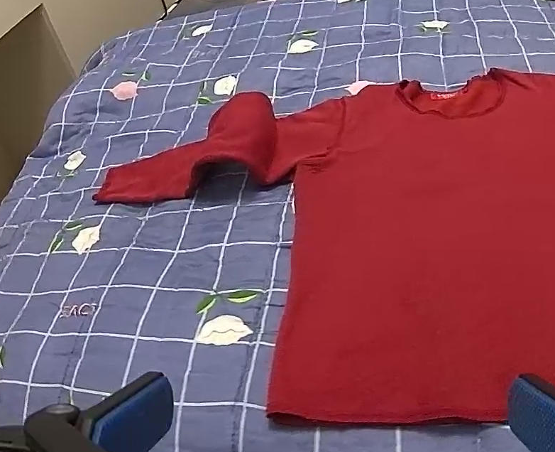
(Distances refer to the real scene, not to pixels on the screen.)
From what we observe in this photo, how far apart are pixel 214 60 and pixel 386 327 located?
672mm

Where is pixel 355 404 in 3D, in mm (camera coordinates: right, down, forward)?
(64, 150, 422)

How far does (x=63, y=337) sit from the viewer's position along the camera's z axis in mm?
570

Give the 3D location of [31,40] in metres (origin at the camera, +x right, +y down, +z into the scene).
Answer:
(-0.842, -0.623, 1.561)

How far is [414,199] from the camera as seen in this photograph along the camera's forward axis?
576 mm

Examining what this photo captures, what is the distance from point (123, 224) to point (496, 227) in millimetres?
474

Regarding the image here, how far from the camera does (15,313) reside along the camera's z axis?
2.043 ft

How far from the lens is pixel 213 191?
2.277ft

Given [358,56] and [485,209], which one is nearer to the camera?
[485,209]

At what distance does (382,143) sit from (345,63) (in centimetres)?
24.3

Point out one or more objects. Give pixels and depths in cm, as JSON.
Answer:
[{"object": "quilt", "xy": [167, 270], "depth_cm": 60.8}]

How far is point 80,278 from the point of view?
2.088ft

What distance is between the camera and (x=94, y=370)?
525mm

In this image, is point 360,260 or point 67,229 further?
point 67,229

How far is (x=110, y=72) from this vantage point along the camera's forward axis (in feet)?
3.236

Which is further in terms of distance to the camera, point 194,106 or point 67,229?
point 194,106

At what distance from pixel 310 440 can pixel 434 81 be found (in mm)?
556

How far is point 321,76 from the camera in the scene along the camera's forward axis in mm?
830
